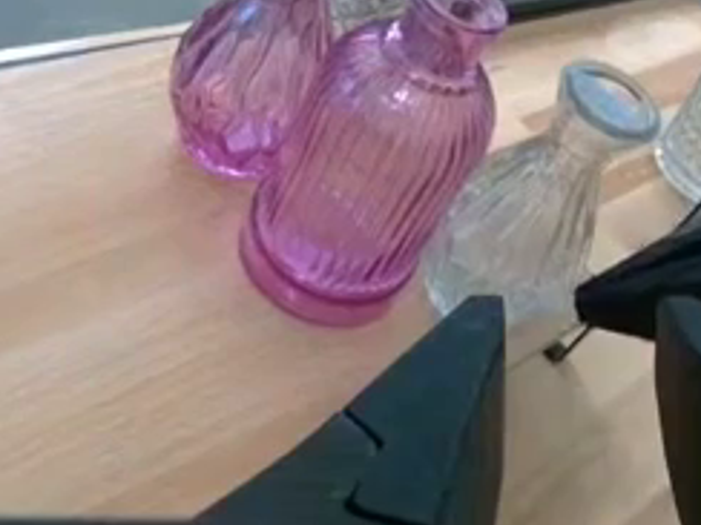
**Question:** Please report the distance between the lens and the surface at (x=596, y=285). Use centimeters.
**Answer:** 31.3 cm

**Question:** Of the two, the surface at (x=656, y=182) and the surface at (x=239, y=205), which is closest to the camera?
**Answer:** The surface at (x=239, y=205)

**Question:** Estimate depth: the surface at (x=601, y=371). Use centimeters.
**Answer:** 43.6 cm

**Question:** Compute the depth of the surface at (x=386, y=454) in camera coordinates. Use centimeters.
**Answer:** 6.9 cm

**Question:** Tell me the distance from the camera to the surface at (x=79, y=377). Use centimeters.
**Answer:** 30.2 cm

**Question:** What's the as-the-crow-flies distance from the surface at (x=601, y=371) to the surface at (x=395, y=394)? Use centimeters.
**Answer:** 37.6 cm

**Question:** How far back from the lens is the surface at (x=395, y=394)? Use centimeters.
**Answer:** 8.0 cm

